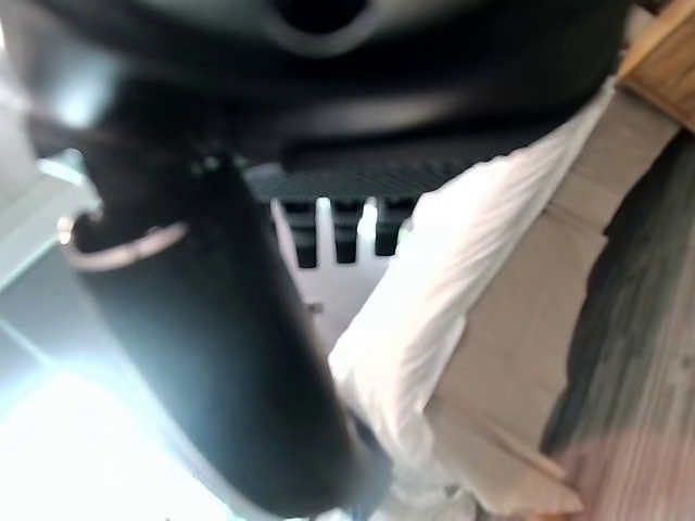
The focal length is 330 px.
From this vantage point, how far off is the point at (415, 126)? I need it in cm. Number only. 6
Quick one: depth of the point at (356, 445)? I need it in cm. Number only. 8
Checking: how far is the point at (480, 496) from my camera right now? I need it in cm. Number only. 76
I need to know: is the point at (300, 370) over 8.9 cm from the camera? No
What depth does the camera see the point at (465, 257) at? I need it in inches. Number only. 39
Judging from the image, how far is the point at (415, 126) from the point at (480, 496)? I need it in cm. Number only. 94
